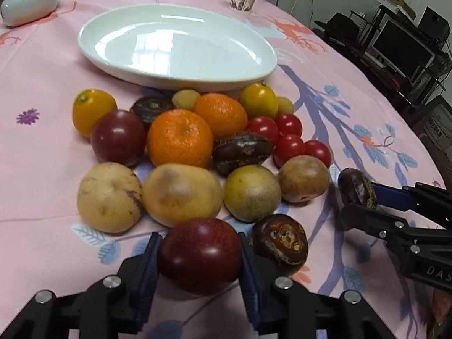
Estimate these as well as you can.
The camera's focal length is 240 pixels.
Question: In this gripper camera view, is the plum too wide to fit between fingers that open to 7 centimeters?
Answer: Nope

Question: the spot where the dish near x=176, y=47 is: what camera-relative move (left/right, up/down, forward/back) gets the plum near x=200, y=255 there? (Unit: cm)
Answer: left by 2.9, up by 20.8 and forward by 18.8

